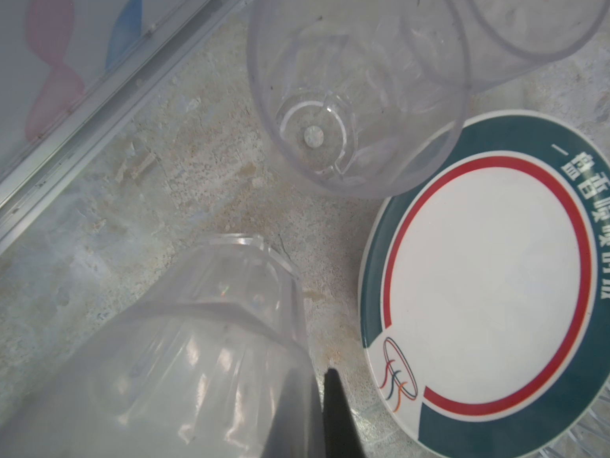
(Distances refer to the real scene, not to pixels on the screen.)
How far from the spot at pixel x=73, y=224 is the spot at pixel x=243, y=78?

130 mm

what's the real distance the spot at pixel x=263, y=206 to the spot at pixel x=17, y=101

150 mm

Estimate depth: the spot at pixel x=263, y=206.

175 mm

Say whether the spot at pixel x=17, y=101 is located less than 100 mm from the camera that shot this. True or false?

false

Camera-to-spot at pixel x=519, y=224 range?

177 mm

